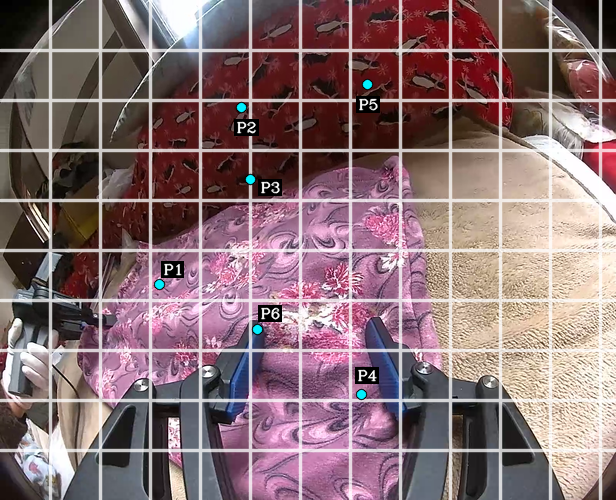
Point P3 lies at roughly 41.7 cm from the camera.
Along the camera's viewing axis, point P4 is 9.5 cm out.
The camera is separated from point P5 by 26.2 cm.
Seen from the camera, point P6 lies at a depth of 11.2 cm.
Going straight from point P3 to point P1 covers 25.8 cm.
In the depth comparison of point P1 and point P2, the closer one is point P1.
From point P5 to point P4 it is 36.0 cm.
